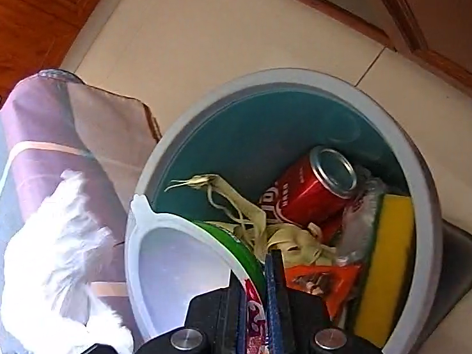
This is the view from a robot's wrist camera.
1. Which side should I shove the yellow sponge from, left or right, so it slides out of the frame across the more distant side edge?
right
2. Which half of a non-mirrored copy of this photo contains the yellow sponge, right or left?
right
